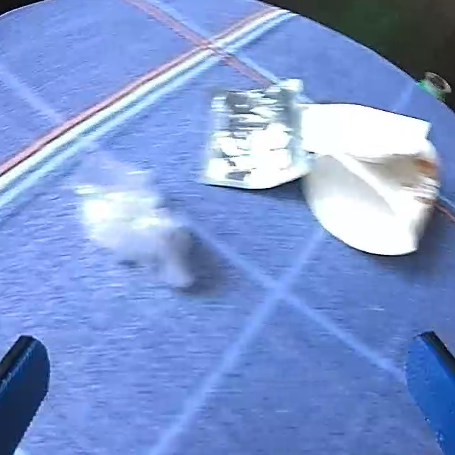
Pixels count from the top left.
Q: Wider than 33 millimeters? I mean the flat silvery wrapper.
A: Yes.
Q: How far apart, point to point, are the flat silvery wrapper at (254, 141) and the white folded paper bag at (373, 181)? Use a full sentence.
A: The distance of the flat silvery wrapper from the white folded paper bag is about 85 millimeters.
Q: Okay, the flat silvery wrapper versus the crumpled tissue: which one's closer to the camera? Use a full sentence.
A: In the depth comparison of the flat silvery wrapper and the crumpled tissue, the closer one is the crumpled tissue.
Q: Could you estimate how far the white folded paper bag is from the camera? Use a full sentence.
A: From the viewpoint of this photo, the white folded paper bag is 250 millimeters away.
